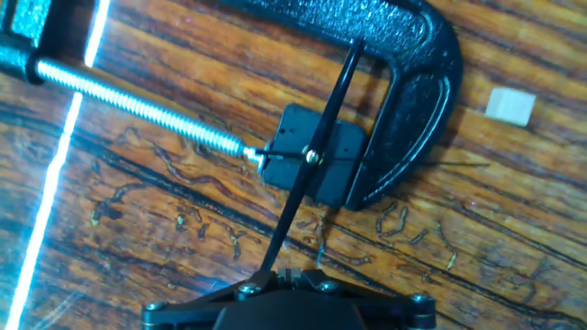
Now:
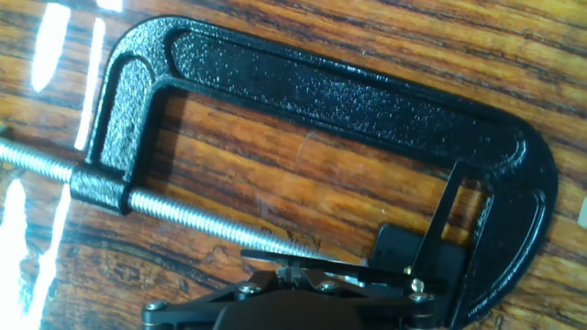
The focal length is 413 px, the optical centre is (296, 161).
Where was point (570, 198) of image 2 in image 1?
[479, 90]
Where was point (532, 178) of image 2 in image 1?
[436, 62]
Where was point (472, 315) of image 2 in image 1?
[369, 199]
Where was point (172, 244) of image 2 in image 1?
[85, 124]
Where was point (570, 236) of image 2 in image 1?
[477, 128]
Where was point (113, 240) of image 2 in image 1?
[27, 118]
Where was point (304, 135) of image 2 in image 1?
[219, 17]
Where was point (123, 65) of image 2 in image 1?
out of view
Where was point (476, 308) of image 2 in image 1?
[374, 192]
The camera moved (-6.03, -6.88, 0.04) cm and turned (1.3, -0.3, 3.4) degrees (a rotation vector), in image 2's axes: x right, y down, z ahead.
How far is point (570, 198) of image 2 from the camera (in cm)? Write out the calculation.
Same point in image 1: (479, 90)
Lens distortion: small
With the camera's turn undone = (479, 90) rotated by (-1.3, 0.3, -3.4) degrees = (477, 89)
Shift in y = 89 − 198 = -109 px
Pixels from centre = 89 − 161 = -72 px
Depth = (focal length × move down − pixels from centre × move ahead) ÷ shift = (413 × (-6.88) − (-72) × 0.04) ÷ (-109) = (-2841.44 − (-2.88)) ÷ (-109) = -2838.56 ÷ (-109) = 26.0 cm
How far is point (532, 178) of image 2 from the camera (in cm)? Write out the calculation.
Same point in image 1: (436, 62)
Lens distortion: small
With the camera's turn undone = (436, 62) rotated by (-1.3, 0.3, -3.4) degrees = (432, 64)
Shift in y = 64 − 178 = -114 px
Pixels from centre = 64 − 161 = -97 px
Depth = (focal length × move down − pixels from centre × move ahead) ÷ shift = (413 × (-6.88) − (-97) × 0.04) ÷ (-114) = (-2841.44 − (-3.88)) ÷ (-114) = -2837.56 ÷ (-114) = 24.9 cm
